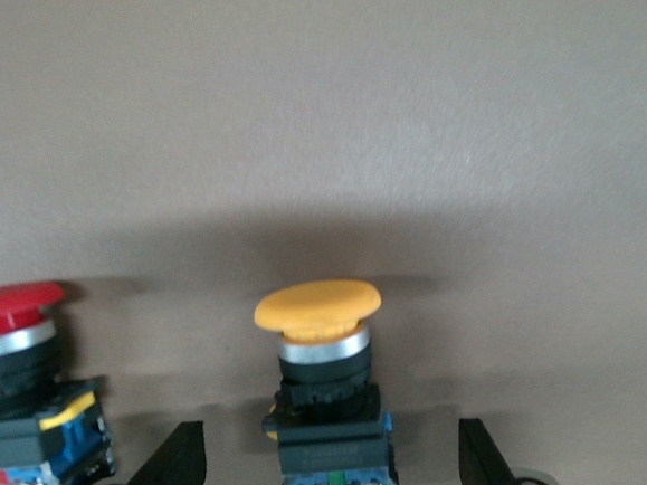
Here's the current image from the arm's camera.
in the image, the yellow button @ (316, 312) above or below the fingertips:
above
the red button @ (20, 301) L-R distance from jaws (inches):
left 3.7
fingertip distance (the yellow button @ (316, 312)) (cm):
5.9
